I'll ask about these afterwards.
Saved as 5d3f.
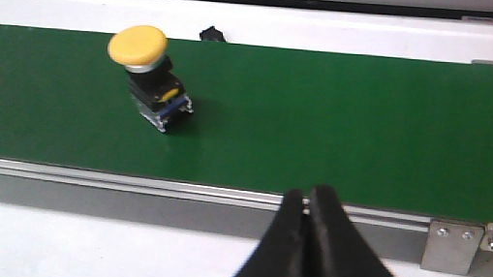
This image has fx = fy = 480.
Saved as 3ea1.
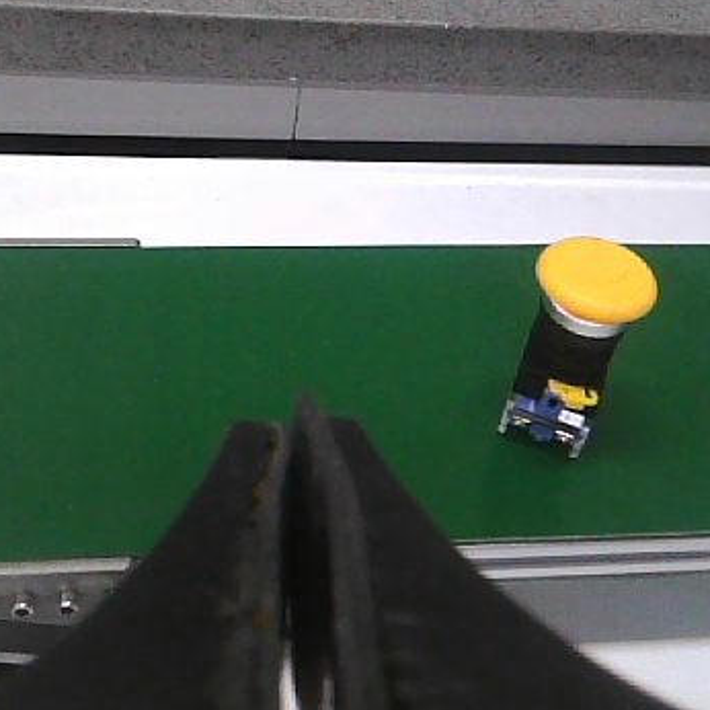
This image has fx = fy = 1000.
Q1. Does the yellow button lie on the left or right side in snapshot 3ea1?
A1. right

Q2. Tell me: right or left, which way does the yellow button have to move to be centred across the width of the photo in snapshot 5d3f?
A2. right

